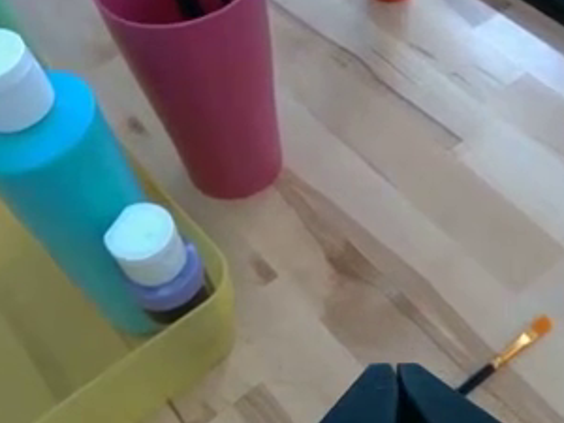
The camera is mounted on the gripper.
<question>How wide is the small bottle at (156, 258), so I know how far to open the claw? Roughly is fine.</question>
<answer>0.03 m</answer>
